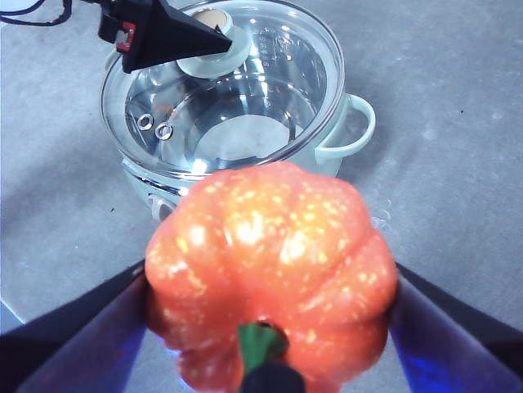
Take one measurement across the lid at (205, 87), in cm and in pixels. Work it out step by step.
Physical span ≈ 24.1 cm
Edge pixels: (102, 107), (343, 62)
Span in the image = √((343 − 102)² + (107 − 62)²) = 245 px
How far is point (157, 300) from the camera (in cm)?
10.9
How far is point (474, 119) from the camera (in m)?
0.47
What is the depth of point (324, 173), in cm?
37.2
